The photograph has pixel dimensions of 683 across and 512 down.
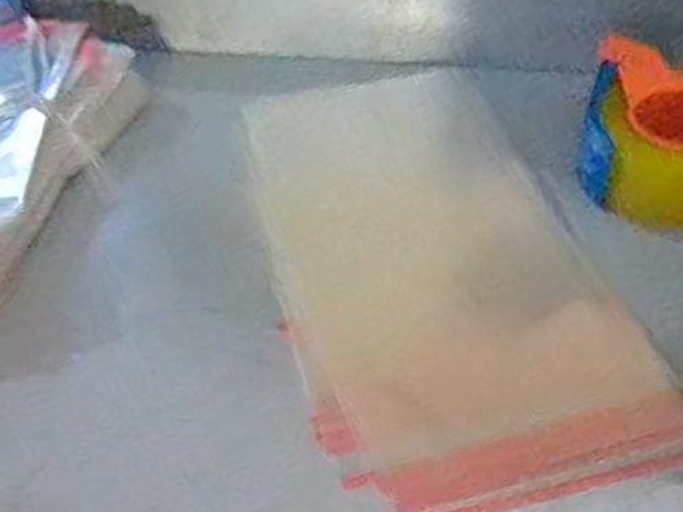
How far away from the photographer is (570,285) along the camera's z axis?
0.65 m

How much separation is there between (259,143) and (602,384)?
14.30 inches

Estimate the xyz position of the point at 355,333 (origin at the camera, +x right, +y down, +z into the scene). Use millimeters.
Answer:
(9, 52, 621)

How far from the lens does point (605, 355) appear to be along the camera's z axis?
603 millimetres

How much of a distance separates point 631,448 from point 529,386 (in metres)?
0.07

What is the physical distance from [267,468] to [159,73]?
18.93 inches

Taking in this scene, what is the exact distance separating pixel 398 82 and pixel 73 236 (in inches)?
13.08

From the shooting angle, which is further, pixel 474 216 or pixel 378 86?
pixel 378 86

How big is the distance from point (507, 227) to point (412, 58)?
9.72 inches

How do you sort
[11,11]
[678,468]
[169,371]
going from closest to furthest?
[678,468], [169,371], [11,11]

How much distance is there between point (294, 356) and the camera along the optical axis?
1.996 ft

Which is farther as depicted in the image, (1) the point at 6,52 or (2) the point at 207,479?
(1) the point at 6,52

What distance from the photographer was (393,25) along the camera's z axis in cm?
85.9

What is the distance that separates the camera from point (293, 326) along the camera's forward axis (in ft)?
2.06

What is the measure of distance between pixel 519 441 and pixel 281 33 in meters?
0.48

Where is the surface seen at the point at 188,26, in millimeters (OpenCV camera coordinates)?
(-149, -221, 912)

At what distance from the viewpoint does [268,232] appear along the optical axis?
0.70 meters

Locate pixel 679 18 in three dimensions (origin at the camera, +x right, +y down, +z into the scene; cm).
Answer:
(27.8, -19.4, 80.8)

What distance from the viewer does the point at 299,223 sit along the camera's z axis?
2.330ft

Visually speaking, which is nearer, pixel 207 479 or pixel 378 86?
pixel 207 479

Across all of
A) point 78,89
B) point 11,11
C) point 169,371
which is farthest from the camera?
point 11,11

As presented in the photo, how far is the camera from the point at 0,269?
646 millimetres

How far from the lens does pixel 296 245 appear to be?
69.0cm
